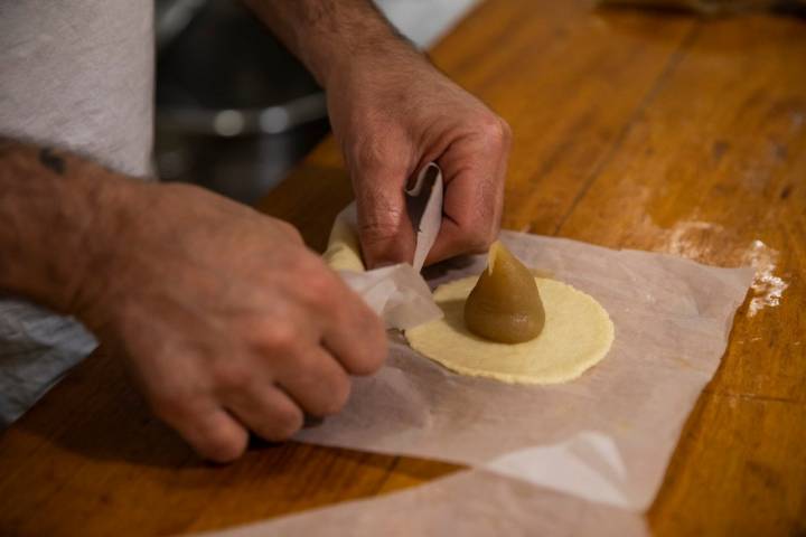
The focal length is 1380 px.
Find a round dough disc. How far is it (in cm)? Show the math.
Pixel: (525, 359)
Edges: (406, 337), (612, 337)
Apparent span = 612 − 406 = 206 px
Actual span ≈ 11.5 cm
Distance = focal length × actual span ÷ apparent span = 1380 × 11.5 ÷ 206 = 77.0 cm
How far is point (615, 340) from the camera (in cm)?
76.8
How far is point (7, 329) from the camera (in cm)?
82.1
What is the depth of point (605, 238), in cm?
86.7
